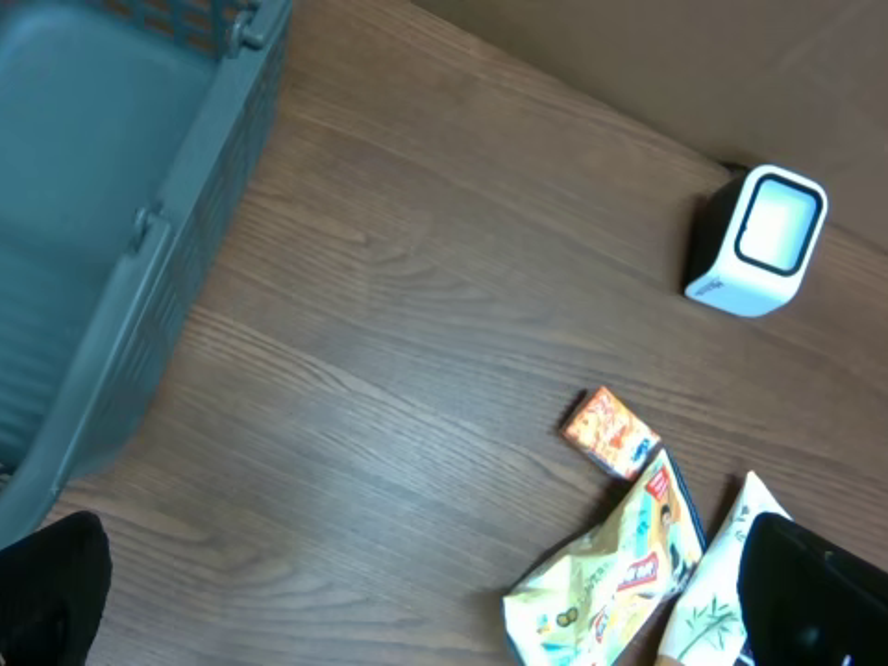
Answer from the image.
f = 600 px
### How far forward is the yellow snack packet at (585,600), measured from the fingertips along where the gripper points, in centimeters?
Estimated 26.4 centimeters.

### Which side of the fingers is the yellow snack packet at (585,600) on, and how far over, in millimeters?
136 millimeters right, roughly.

